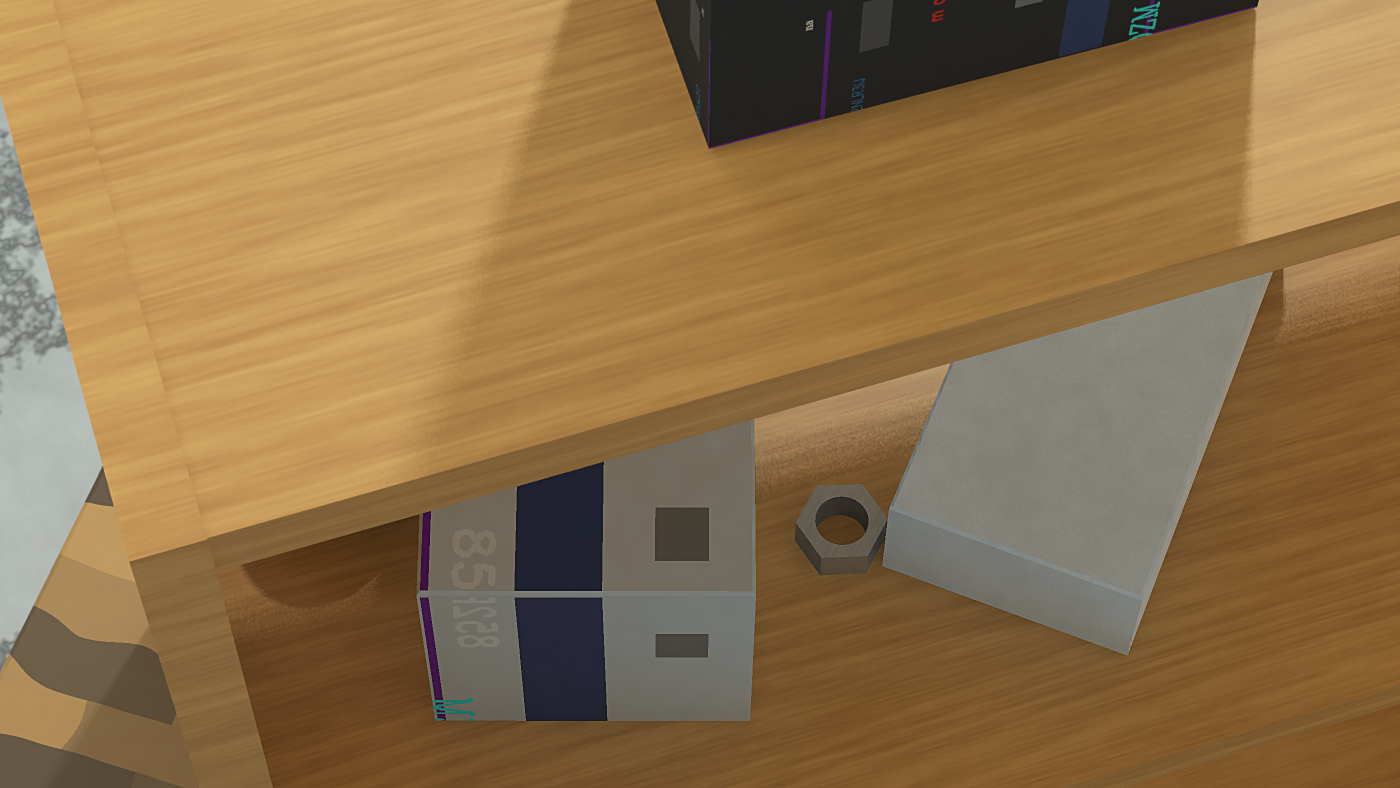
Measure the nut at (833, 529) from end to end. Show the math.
True span: about 2.2 cm
Edges: (795, 529), (886, 529)
Span in pixels = 886 - 795 = 91 px
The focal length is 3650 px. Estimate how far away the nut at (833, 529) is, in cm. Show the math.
Depth = focal length * true span / span in pixels = 3650 * 2.2 / 91 = 88.2 cm
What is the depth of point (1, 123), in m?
2.11
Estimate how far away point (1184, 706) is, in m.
0.87
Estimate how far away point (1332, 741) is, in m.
1.13
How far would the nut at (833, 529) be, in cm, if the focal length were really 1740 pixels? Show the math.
Depth = focal length * true span / span in pixels = 1740 * 2.2 / 91 = 42.1 cm
